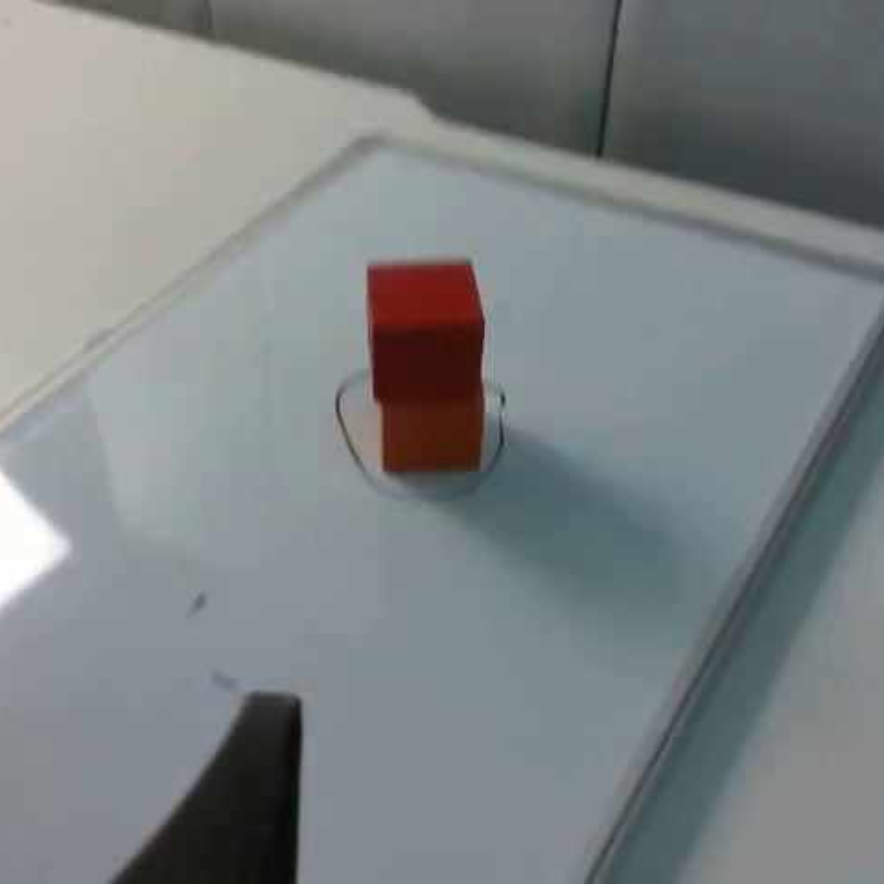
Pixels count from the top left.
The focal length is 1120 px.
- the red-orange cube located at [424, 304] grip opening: 0.05m.
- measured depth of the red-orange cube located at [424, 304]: 0.50m.
